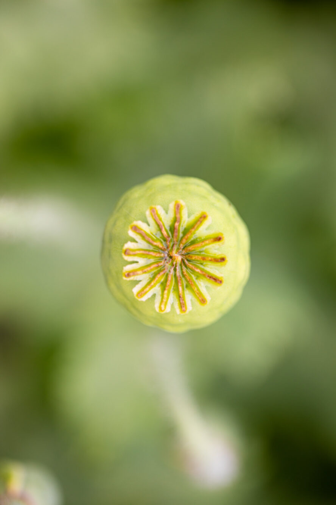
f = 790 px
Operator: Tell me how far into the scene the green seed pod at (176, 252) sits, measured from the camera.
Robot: ~18.3 cm
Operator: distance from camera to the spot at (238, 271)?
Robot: ~19.2 cm
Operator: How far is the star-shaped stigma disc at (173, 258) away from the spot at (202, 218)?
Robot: ~1.2 cm
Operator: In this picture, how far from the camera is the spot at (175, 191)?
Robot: ~18.9 cm
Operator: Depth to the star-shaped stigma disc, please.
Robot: ~18.2 cm
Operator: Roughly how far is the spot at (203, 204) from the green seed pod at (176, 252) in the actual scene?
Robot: ~1.4 cm
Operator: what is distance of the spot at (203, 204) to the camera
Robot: ~18.8 cm
